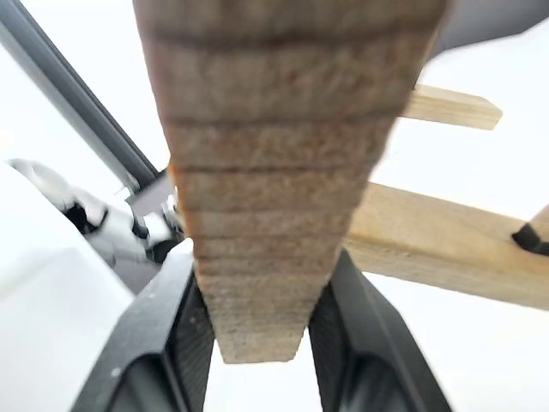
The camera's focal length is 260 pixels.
- From this vantage point, how far off is the surface at <328, 260>?
- ~6.0 cm.
- Which is the far one, the surface at <350, 85> or the surface at <274, 296>?
- The surface at <274, 296>.
- Quick one: the surface at <177, 289> nearer the lens than the surface at <244, 90>? Write 1 for yes and 0 for no.
- 0
- Tell me the distance from the viewpoint to the surface at <306, 303>.
- ~6.8 cm.
- Distance of the surface at <202, 293> from the lens?
- ~6.5 cm.
- The surface at <177, 289> to the surface at <274, 296>, how far?
- ~2.4 cm.
